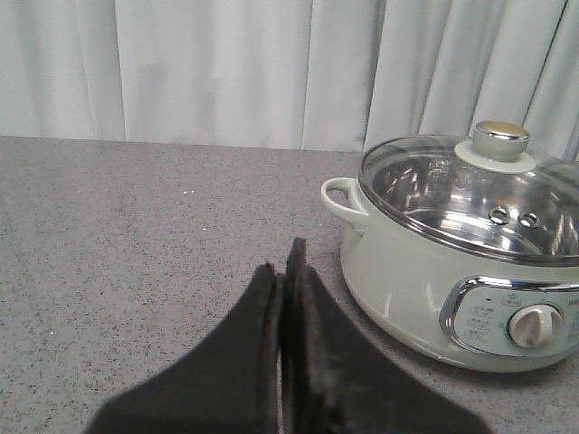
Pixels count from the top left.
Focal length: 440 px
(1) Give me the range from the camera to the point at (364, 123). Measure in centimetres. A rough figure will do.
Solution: 80 centimetres.
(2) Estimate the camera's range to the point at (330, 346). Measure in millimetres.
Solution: 78 millimetres.
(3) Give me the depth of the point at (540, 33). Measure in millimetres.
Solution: 728 millimetres.
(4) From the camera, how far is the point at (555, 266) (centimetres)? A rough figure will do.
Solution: 32 centimetres.
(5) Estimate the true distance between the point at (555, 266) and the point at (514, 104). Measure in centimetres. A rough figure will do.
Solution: 56 centimetres.
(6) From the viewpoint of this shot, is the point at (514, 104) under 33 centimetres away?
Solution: No.
